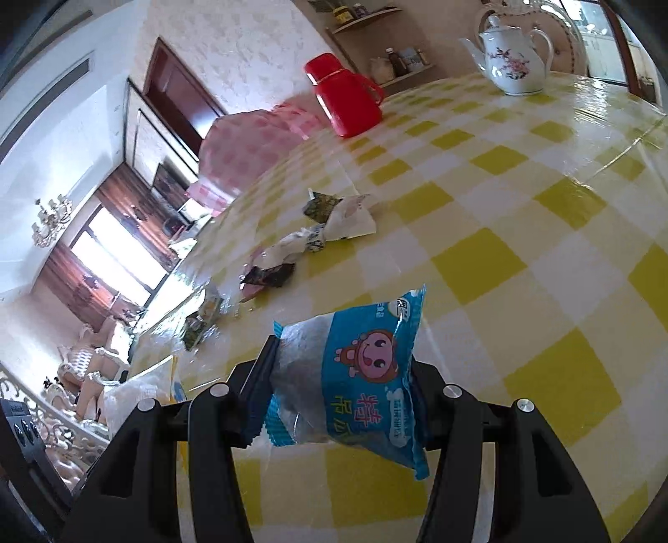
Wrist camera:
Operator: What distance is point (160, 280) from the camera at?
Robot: Somewhere near 432 cm.
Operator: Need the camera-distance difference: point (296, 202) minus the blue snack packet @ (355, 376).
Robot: Point (296, 202) is 36 cm farther back.
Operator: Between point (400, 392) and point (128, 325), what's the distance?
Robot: That's roughly 542 cm.
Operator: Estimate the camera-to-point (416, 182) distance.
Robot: It's about 28 cm away.
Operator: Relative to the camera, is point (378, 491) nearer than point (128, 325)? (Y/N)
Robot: Y
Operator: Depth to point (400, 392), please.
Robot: About 8 cm from the camera.
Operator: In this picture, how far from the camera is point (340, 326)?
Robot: 10 cm from the camera.
